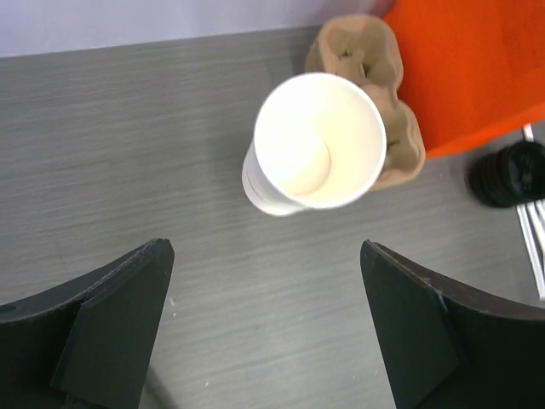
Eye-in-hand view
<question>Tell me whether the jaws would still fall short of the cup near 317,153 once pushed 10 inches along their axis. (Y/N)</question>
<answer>N</answer>
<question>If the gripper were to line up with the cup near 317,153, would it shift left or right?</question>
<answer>right</answer>
